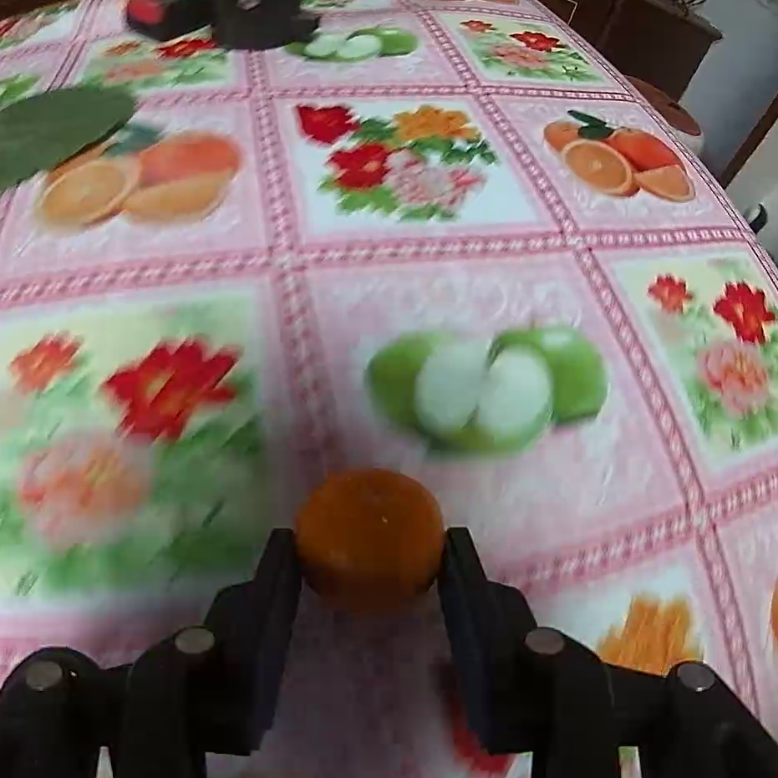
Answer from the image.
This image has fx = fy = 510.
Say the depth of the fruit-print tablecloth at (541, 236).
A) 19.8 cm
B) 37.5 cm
A) 19.8 cm
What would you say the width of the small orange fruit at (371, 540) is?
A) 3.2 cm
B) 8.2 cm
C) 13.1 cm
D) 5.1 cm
A) 3.2 cm
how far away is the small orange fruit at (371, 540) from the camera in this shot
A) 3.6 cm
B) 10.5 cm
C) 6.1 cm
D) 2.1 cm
B) 10.5 cm
